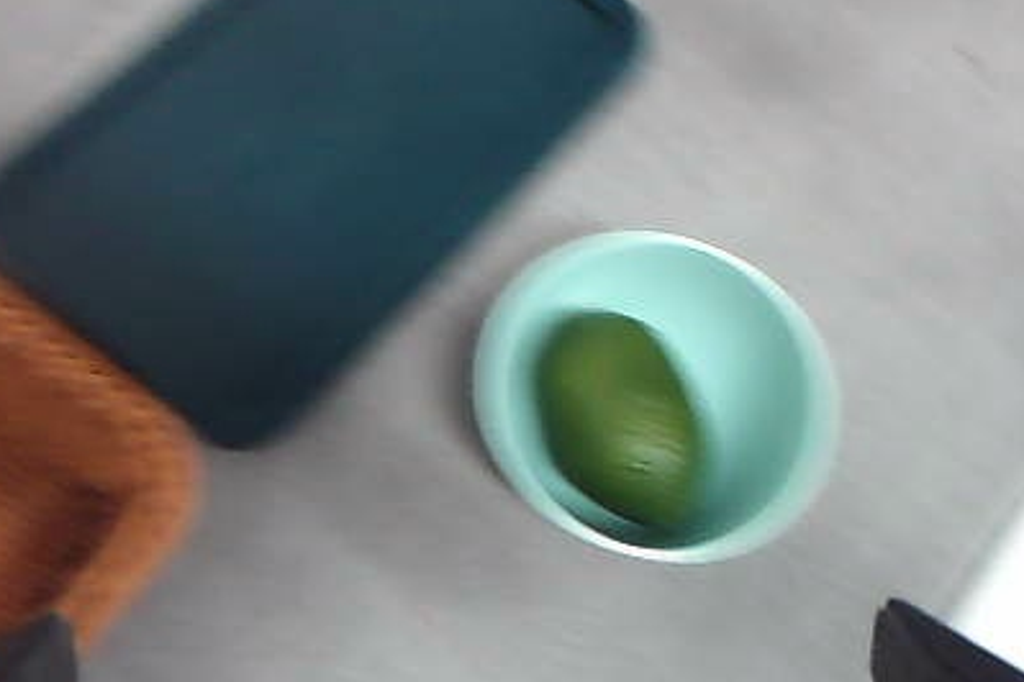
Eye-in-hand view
Query: Would the wicker basket at pixel column 1, row 480 sit on the left once the photo is rotated through 180 degrees?
[A] yes [B] no
Result: [B] no
Query: Should the operator aim the camera further left or right to push the wicker basket at pixel column 1, row 480 out of the frame sooner?
[A] right [B] left
Result: [A] right
